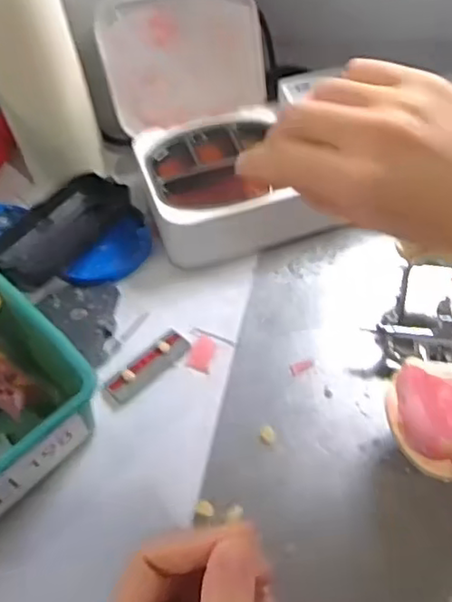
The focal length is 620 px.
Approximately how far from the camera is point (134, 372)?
436 mm

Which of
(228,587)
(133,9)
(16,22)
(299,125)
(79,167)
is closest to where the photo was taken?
(228,587)

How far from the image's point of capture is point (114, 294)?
0.48 metres

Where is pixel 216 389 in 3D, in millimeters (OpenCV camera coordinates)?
(-4, 60, 432)

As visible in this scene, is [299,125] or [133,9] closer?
[299,125]

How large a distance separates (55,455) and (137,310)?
0.407 feet

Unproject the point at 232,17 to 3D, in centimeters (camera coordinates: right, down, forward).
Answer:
(0.6, -22.4, 48.5)

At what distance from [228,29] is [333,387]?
293mm

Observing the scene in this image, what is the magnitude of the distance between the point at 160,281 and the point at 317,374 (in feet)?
0.47

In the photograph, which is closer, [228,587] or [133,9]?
[228,587]

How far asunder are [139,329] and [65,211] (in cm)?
12.3

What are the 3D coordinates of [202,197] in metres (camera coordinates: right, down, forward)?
(-0.016, -0.080, 0.484)

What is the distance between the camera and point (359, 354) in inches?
17.16

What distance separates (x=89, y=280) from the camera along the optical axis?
487mm

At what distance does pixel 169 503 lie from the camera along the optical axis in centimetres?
39.5

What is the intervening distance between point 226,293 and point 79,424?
5.77 inches

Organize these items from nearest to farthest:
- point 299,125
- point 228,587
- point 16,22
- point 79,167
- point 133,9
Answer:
point 228,587 < point 299,125 < point 16,22 < point 133,9 < point 79,167

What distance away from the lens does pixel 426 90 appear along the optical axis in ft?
0.88

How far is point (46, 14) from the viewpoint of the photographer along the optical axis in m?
0.44

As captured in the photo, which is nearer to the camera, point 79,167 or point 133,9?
point 133,9

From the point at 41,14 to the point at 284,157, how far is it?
24.5 cm

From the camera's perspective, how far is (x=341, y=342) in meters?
0.44

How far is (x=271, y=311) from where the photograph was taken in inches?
18.30
